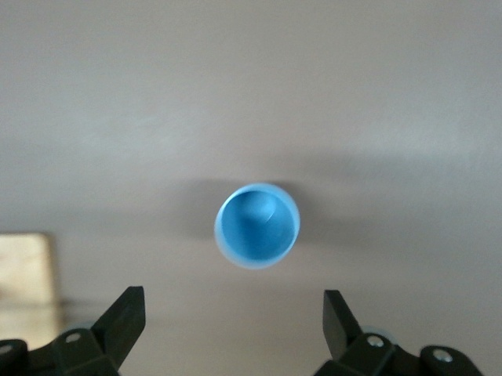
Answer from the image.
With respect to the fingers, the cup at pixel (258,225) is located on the right.
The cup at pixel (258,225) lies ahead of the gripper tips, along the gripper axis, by nine inches.
